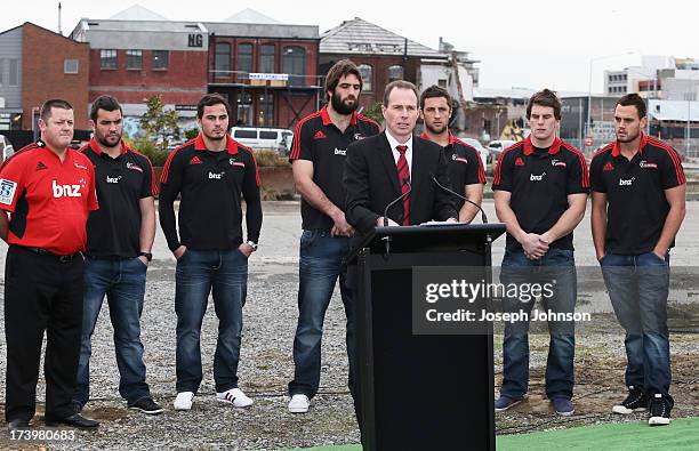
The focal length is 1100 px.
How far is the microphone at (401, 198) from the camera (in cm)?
612.1
